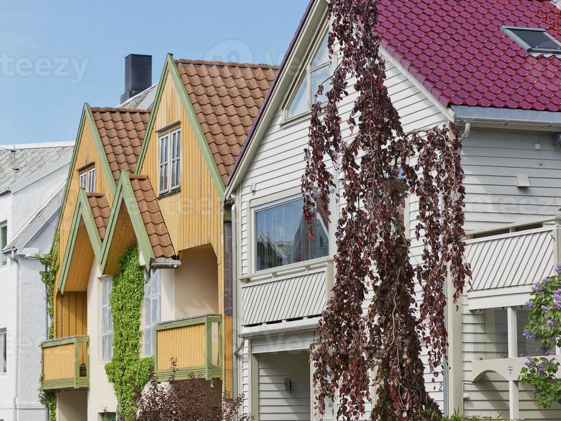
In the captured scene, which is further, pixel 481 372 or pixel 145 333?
pixel 145 333

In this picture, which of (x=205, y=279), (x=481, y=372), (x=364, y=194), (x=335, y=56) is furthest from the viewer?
(x=205, y=279)

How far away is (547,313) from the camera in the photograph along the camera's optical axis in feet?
53.3

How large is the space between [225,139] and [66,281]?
853 centimetres

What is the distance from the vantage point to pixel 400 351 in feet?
39.5

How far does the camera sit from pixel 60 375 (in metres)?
31.9

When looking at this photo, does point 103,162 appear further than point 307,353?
Yes

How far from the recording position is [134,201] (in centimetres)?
2721

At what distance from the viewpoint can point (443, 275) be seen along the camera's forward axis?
12.2m

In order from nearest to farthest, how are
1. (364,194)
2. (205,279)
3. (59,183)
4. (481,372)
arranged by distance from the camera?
1. (364,194)
2. (481,372)
3. (205,279)
4. (59,183)

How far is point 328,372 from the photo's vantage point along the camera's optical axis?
41.1 feet

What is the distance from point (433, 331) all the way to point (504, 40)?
10.6 metres

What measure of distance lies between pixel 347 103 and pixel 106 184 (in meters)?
10.2

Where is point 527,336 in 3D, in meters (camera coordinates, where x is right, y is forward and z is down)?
(3.34, 16.57, 1.71)

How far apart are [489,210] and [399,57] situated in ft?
9.72

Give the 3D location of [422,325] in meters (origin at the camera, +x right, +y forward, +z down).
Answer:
(1.46, 12.60, 1.18)

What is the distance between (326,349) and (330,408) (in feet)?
32.7

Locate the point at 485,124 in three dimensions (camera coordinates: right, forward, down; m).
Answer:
(3.18, 19.01, -1.33)

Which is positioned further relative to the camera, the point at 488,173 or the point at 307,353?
the point at 307,353

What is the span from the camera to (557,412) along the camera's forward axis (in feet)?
61.5

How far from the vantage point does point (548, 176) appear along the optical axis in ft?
64.4

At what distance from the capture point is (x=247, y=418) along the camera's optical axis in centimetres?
2146

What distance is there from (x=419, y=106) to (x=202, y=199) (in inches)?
281
